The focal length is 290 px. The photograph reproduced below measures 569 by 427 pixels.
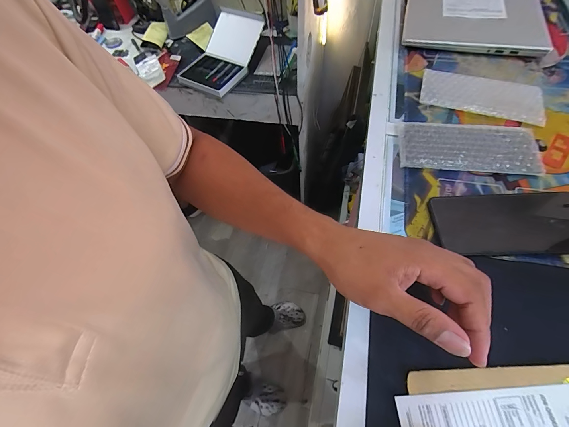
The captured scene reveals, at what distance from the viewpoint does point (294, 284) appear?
142.2 cm

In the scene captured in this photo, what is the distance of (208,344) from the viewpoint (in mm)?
305

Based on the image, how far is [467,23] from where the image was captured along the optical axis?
0.517 m

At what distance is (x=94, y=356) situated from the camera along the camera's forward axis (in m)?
0.172

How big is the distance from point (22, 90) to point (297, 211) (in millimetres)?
220

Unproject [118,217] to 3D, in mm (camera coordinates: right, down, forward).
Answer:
(-114, 3, 196)

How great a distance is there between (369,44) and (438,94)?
2.847 feet

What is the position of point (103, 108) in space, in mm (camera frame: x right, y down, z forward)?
(-130, -75, 205)

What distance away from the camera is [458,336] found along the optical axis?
20.2cm

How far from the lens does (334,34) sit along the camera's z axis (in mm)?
1264

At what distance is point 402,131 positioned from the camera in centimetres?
41.0

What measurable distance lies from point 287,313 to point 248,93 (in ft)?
3.065

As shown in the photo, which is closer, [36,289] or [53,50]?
[36,289]

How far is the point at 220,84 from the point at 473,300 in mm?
911

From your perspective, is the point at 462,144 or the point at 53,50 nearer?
the point at 53,50

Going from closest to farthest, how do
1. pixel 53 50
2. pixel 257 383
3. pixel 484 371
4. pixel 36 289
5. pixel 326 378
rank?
pixel 36 289, pixel 53 50, pixel 484 371, pixel 326 378, pixel 257 383

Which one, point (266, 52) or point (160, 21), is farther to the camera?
point (160, 21)

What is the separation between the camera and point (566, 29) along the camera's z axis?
1.667ft

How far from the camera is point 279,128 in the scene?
103.3 centimetres

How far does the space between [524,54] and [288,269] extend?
1.188m

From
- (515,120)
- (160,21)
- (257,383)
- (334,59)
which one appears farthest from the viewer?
(334,59)

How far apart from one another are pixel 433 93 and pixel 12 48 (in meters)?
0.474

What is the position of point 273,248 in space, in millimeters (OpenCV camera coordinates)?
(-55, 182, 1491)
